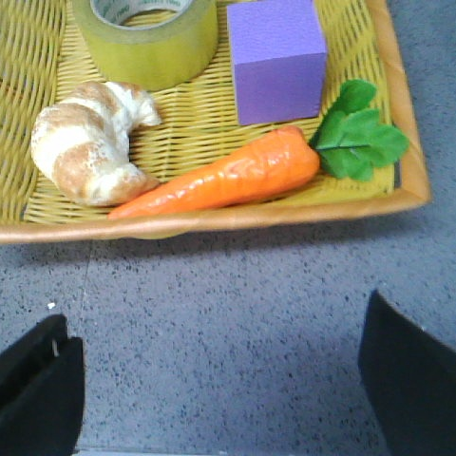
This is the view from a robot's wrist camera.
1. Which half of the photo, left or right, would you crop off to keep the croissant?
Right
2. If the croissant were dragged vertically to the bottom of the photo, would the bottom-left quarter contain it?
Yes
3. Rotate this picture by 180°. Which side is the purple block at (275, 37) on relative to the tape, left or right?
Left
4. Which way should the yellow basket at (23, 57) slide to reach the farther side edge of the photo, left or right?
Right
5. If the image were rotated by 180 degrees, would the tape lie to the left or right of the purple block at (275, 37)?
Right
